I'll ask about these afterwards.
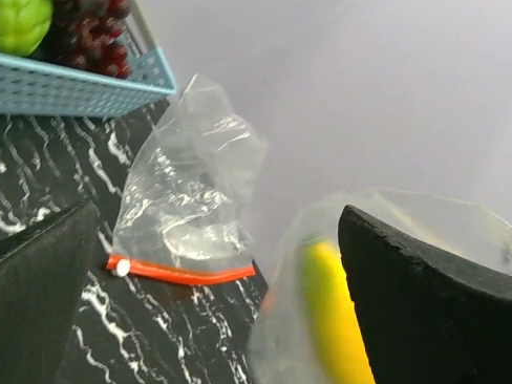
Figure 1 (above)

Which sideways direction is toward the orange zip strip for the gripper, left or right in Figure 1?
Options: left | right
left

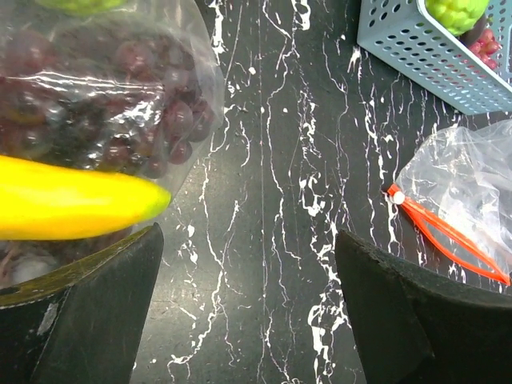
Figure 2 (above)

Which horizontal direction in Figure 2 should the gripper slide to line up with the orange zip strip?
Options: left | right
right

